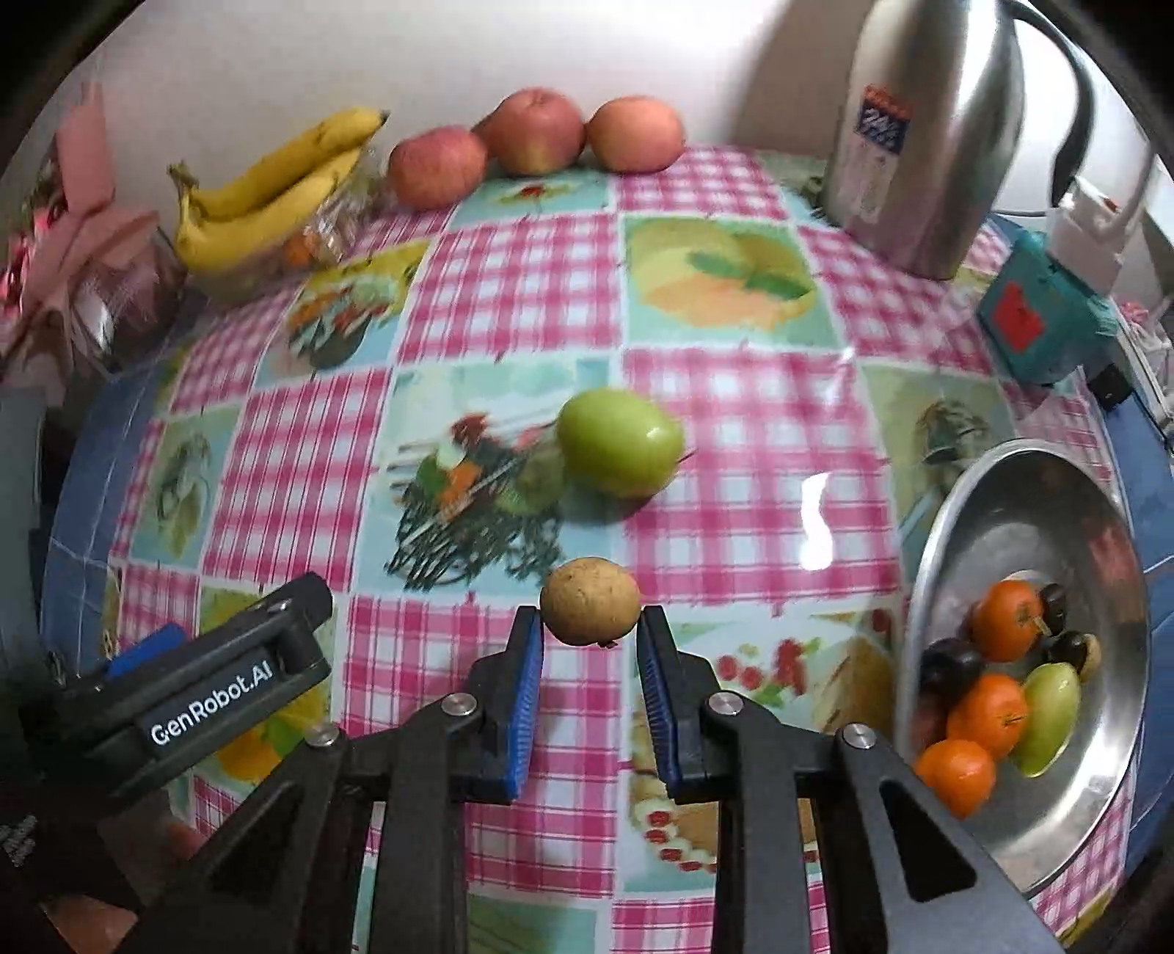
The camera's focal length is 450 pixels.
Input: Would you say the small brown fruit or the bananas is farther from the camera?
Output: The bananas
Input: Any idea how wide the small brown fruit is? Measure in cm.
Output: About 2.7cm
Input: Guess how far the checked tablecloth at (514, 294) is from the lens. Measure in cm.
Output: About 22.7cm
